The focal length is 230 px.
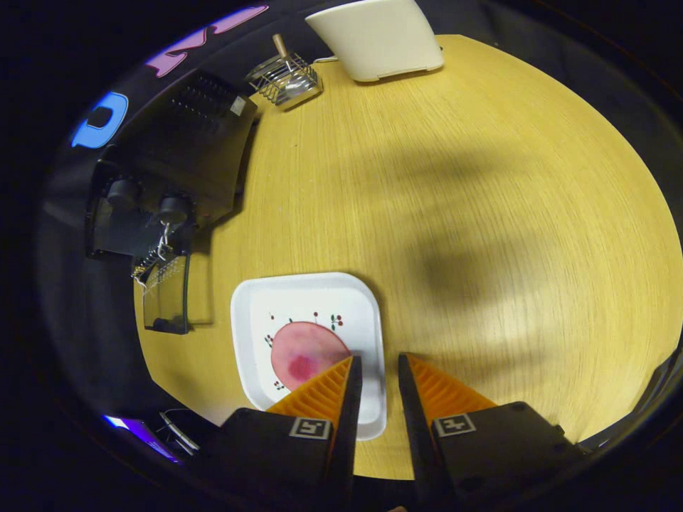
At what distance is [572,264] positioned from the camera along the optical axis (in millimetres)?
98

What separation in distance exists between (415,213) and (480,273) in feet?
0.216

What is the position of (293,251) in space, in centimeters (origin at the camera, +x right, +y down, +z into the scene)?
(-4.3, -0.5, 20.3)

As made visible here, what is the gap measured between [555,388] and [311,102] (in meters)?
0.437

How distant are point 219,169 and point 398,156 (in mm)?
192

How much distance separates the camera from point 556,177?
10.9cm

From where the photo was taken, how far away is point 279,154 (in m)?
0.244

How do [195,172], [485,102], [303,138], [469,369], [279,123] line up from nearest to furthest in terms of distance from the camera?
1. [469,369]
2. [485,102]
3. [195,172]
4. [303,138]
5. [279,123]

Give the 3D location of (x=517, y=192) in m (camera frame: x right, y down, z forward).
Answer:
(0.121, -0.055, 0.125)

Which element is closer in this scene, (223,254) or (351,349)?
(351,349)

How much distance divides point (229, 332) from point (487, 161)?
0.315 m

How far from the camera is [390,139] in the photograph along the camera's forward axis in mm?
179

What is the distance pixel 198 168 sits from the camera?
0.632 ft

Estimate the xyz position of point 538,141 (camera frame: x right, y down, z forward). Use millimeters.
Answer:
(156, -114, 117)

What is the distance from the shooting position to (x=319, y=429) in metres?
0.060

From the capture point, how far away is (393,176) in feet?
0.562

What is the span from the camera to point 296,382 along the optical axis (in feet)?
0.556

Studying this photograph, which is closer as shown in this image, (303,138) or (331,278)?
(331,278)

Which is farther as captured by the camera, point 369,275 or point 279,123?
point 279,123

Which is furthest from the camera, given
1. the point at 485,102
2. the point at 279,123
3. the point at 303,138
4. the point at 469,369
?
the point at 279,123

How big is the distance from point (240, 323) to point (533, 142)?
1.059 feet

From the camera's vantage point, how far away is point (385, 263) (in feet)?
0.531

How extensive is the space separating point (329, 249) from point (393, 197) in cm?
6.8
